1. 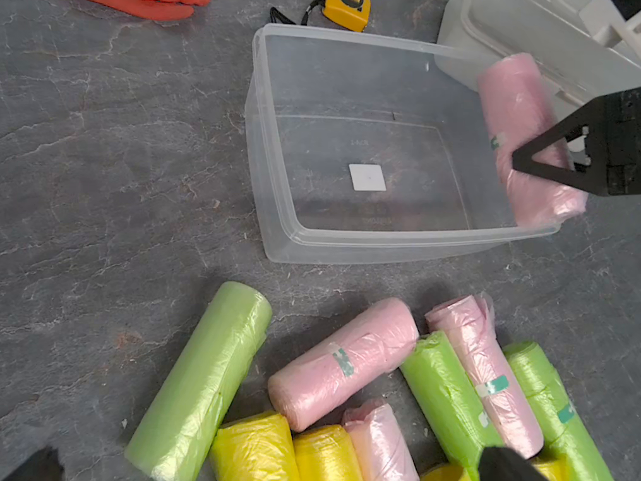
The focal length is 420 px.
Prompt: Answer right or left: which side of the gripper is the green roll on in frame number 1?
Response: left

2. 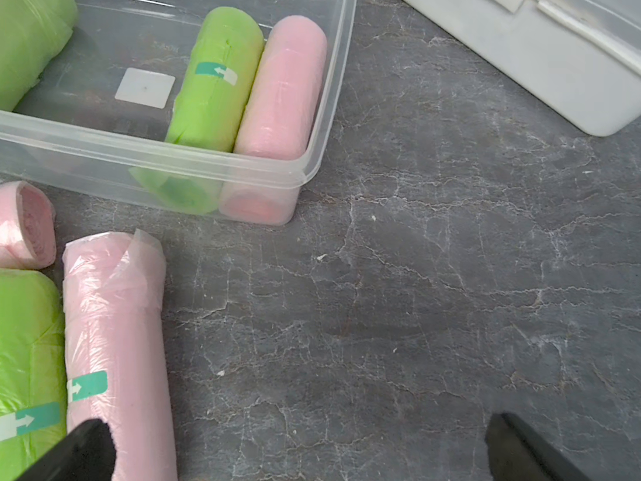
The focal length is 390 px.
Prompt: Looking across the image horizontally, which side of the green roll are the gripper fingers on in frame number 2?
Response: right

